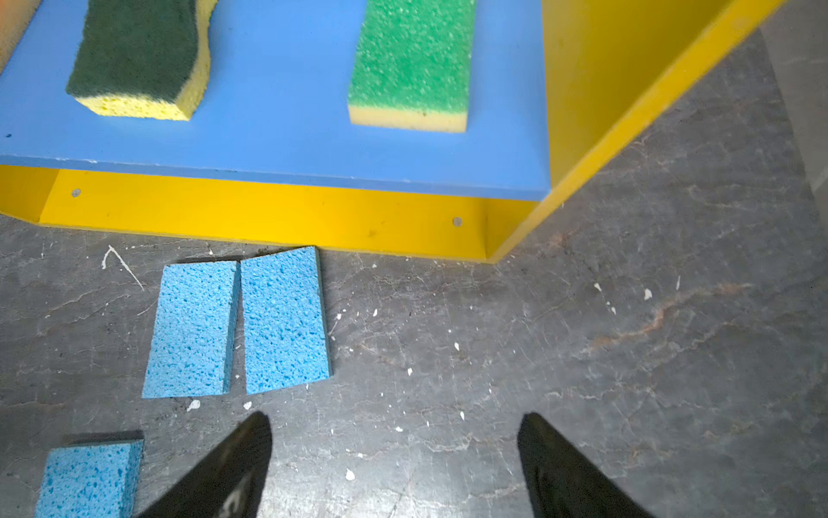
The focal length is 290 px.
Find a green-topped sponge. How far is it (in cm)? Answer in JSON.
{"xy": [409, 81], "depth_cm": 16.2}
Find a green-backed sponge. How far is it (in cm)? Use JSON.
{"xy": [142, 61], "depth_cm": 16.7}
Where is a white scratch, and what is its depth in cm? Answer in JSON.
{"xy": [113, 251], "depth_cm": 32.1}
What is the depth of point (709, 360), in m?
0.27
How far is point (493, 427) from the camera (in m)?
0.26
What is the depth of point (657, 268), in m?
0.29
